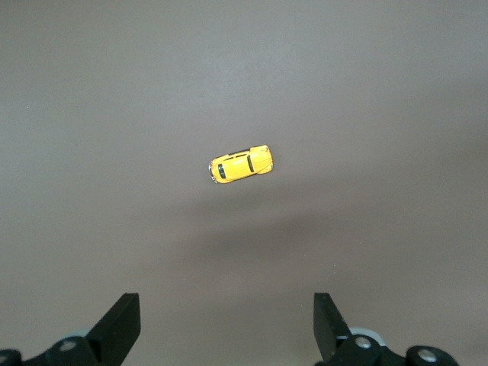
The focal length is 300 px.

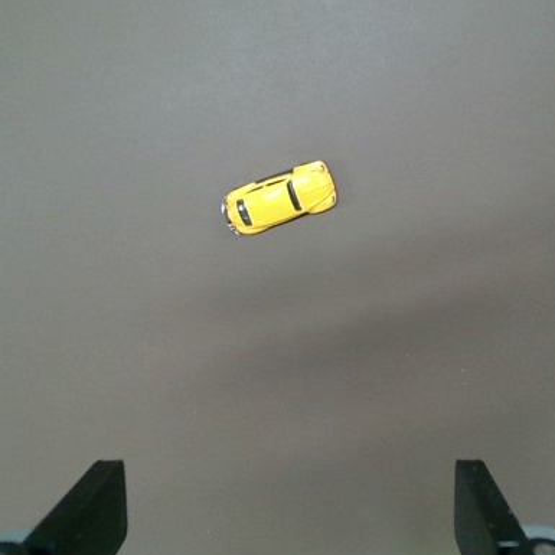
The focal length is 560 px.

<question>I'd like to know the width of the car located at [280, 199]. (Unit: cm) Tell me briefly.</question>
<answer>That'd be about 4.5 cm.</answer>
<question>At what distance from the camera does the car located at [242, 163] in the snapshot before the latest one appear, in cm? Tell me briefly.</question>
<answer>I'd estimate 49.1 cm.</answer>
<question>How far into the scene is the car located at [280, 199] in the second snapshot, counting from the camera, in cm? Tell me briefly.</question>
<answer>Around 51.9 cm.</answer>
